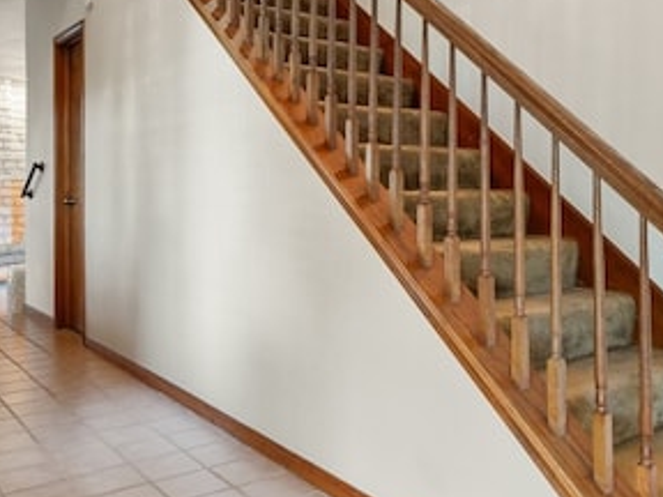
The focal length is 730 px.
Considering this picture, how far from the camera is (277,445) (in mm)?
2881

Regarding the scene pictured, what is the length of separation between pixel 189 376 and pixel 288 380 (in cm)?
88

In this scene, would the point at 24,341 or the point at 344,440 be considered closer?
the point at 344,440

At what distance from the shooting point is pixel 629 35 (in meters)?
2.51

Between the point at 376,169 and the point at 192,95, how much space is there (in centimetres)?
127

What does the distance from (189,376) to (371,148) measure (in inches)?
64.1

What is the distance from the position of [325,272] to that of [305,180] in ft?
1.10

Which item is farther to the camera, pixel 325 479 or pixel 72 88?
pixel 72 88

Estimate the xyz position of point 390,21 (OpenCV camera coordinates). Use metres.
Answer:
(0.31, -1.17, 3.63)

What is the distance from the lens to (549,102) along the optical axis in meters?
1.77

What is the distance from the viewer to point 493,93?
123 inches

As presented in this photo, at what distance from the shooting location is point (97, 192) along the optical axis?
4.49 metres

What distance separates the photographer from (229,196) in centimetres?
308

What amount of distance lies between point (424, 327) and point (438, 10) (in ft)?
3.07

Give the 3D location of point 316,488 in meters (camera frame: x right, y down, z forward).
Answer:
(-0.04, 0.82, 2.65)

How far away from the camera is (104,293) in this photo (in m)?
4.44

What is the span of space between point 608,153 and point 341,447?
1387 mm

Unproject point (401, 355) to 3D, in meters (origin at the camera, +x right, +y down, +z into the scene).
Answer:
(0.22, 0.31, 2.24)

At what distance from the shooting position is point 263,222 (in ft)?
9.38

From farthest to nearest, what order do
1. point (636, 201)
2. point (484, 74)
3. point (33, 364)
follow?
point (33, 364)
point (484, 74)
point (636, 201)

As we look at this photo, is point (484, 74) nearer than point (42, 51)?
Yes

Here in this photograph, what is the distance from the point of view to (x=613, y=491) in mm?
1733

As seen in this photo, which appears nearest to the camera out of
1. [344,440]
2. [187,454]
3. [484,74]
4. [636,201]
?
[636,201]
